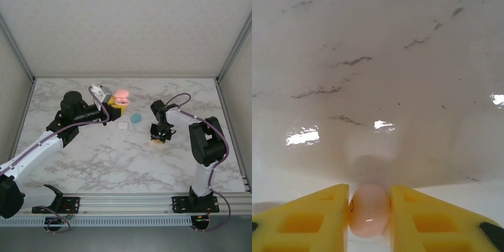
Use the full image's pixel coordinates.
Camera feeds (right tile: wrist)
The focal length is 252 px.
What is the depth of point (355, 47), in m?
0.07
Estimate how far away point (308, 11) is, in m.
0.07
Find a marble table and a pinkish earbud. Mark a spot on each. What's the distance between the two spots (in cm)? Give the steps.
Marble table: at (355, 40), depth ≈ 7.2 cm
Pinkish earbud: at (369, 206), depth ≈ 8.7 cm
Offset in the image plane ≈ 5.4 cm
Depth offset = 8.7 - 7.2 = 1.5 cm
Distance = sqrt(offset in the image plane^2 + depth offset^2) = sqrt(5.4^2 + 1.5^2) = 5.6 cm
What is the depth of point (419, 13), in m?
0.07
